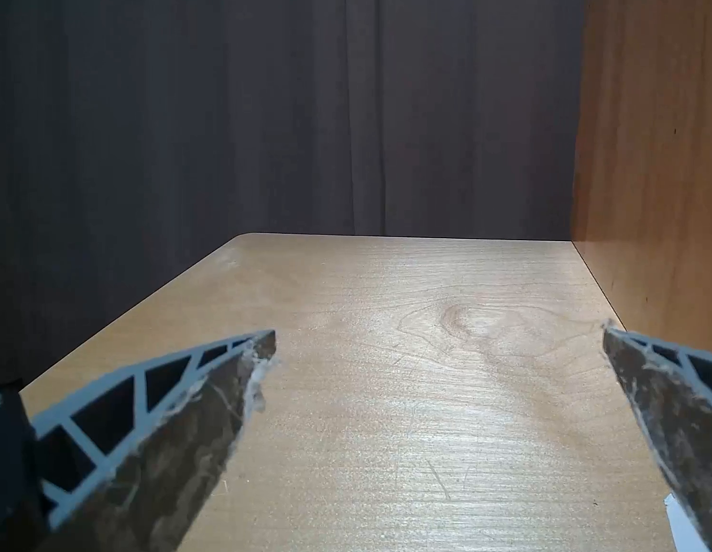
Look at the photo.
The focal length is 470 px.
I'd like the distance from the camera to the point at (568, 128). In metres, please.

0.859 metres

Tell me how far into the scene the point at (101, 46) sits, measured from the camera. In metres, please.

1.006 metres

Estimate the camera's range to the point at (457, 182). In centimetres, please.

94.5 centimetres

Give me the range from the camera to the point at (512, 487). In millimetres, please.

206 millimetres

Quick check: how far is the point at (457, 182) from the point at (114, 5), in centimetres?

85.2 centimetres

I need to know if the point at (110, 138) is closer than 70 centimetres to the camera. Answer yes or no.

no

